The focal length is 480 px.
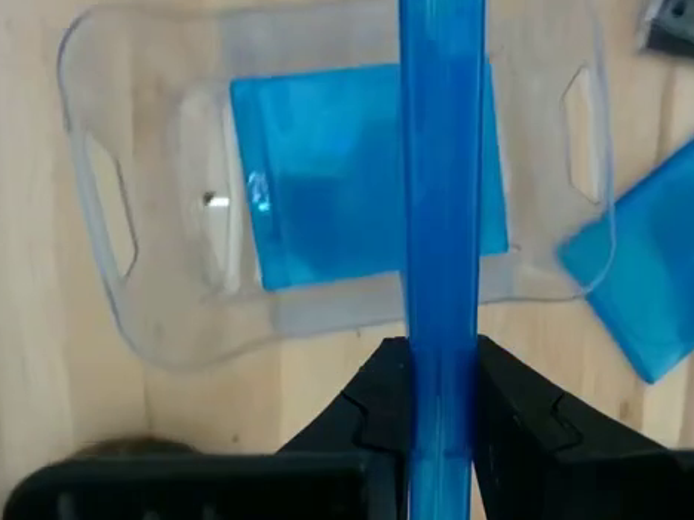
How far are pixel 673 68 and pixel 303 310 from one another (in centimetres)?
32.4

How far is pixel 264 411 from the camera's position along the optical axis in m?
0.348

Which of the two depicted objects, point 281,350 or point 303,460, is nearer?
point 303,460

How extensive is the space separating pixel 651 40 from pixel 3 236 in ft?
1.518

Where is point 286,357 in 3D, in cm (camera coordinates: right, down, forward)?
(-4.2, 6.9, 34.4)

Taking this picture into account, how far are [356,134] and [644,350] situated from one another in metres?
0.274

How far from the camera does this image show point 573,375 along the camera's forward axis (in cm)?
35.8

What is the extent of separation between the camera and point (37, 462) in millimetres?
342

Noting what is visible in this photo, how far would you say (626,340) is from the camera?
0.353 metres

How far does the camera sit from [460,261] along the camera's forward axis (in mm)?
85

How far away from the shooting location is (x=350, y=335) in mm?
345

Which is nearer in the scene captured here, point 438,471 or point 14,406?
point 438,471

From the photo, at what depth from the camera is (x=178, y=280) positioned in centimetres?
33.4

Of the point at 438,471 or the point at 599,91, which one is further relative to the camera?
the point at 599,91

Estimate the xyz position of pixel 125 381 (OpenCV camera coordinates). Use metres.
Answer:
(-0.151, 0.083, 0.340)

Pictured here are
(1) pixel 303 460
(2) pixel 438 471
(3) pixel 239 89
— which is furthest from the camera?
(3) pixel 239 89

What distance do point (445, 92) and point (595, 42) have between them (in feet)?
1.058

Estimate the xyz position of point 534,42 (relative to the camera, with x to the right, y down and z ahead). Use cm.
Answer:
(13.2, -15.3, 32.7)

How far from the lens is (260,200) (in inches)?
12.37

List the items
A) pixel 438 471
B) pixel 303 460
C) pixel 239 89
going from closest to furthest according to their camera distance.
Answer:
pixel 303 460
pixel 438 471
pixel 239 89

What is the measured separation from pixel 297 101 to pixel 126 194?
0.419ft

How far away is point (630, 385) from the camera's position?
0.362 metres

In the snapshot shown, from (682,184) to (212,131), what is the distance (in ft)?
1.119
